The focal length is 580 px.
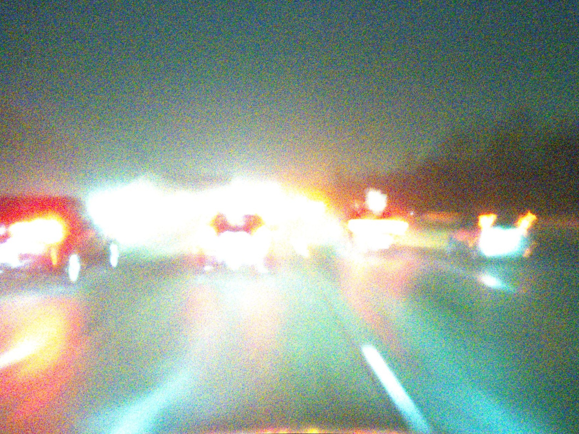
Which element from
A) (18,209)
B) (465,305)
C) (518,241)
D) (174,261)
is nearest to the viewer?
(18,209)

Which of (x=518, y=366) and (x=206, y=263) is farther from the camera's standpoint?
(x=206, y=263)

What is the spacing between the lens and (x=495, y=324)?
7.55 meters

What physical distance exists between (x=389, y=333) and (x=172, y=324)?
105 inches

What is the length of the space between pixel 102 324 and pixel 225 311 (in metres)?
1.73

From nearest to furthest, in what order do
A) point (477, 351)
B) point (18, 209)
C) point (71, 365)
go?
1. point (71, 365)
2. point (477, 351)
3. point (18, 209)

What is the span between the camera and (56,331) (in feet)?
22.7

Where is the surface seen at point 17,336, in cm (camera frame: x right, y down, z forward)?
(-297, 125, 646)

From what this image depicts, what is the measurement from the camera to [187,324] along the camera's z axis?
737 cm

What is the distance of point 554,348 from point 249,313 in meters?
3.89

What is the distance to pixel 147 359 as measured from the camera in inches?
222

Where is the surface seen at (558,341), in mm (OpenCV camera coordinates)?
(3102, 1363, 6682)

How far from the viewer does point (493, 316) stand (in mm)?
8163

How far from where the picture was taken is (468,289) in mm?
10845

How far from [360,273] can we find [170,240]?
4.18m

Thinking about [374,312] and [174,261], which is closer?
[374,312]

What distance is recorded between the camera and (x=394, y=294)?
32.5ft

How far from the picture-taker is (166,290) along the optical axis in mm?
10234

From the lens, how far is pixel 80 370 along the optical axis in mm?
5332

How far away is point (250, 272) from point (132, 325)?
13.8 ft

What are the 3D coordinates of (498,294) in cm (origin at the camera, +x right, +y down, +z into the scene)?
(371, 132, 1033)

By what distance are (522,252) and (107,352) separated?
13069 mm

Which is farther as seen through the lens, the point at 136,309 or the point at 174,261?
the point at 174,261
